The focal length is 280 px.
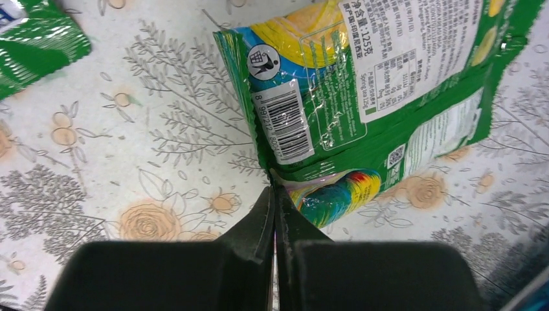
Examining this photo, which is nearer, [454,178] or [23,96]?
[23,96]

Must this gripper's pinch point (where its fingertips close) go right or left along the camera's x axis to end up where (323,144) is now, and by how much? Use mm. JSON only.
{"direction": "right", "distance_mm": 21}

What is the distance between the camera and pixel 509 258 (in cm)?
25.5

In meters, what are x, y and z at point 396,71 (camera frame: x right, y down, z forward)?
(0.050, -0.037, 0.117)

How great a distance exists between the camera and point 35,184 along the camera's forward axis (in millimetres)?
171

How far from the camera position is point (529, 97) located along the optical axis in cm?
19.9

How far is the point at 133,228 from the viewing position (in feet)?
0.627

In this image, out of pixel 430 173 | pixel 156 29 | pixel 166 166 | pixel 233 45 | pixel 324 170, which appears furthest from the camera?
pixel 430 173

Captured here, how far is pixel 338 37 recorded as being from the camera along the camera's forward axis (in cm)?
10.1

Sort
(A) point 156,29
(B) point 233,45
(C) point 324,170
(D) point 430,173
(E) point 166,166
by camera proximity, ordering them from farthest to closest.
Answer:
1. (D) point 430,173
2. (E) point 166,166
3. (A) point 156,29
4. (C) point 324,170
5. (B) point 233,45

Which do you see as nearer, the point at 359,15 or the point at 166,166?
the point at 359,15

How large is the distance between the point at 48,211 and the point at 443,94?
243mm

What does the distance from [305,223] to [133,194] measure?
13.6 centimetres

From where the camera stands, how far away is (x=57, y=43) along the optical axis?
5.61 inches

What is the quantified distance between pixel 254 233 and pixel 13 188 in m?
0.177

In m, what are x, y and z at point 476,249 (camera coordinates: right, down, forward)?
(0.177, 0.080, 0.245)

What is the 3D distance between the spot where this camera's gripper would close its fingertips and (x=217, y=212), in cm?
6.5

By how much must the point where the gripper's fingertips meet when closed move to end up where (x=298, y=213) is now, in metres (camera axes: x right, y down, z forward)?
(0.009, 0.002, -0.045)

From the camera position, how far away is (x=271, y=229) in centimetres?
9.2

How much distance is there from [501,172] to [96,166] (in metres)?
0.294

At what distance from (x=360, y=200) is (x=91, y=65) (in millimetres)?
165

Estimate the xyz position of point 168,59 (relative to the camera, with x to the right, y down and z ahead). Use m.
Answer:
(-0.061, -0.056, 0.158)

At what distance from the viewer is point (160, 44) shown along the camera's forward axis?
0.154 metres

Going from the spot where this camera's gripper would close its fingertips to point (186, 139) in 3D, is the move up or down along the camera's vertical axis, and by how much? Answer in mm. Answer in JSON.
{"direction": "up", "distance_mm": 30}

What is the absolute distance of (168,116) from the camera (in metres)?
0.169

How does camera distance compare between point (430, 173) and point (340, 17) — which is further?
point (430, 173)

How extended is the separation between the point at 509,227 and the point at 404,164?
0.551ft
